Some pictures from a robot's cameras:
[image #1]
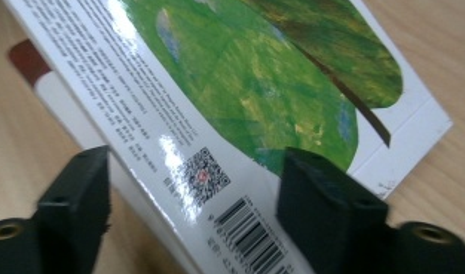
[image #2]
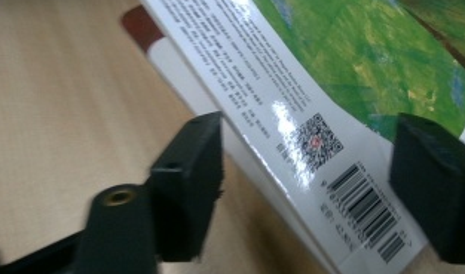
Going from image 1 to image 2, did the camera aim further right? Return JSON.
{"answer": "no"}
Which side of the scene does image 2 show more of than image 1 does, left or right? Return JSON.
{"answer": "left"}
